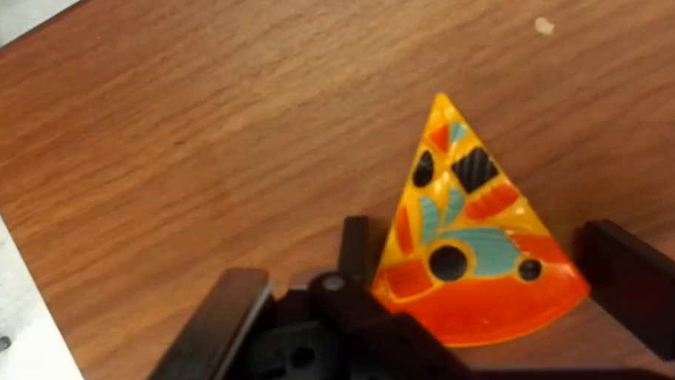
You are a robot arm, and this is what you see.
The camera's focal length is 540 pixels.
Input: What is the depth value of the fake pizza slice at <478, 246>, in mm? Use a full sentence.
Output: The estimated depth of the fake pizza slice at <478, 246> from the camera is 158 millimeters.
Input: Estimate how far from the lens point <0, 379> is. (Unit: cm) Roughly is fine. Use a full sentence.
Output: Looking through the camera, point <0, 379> is about 116 centimeters away.
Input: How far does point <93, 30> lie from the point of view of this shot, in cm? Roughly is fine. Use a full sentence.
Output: The camera is separated from point <93, 30> by 19 centimeters.
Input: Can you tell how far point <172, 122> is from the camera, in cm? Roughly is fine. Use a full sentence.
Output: From the viewpoint of this photo, point <172, 122> is 19 centimeters away.
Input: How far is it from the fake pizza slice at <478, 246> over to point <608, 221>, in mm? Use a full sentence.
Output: The 3D distance between the fake pizza slice at <478, 246> and point <608, 221> comes to 38 millimeters.
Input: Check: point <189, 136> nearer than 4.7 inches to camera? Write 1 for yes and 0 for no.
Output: 0
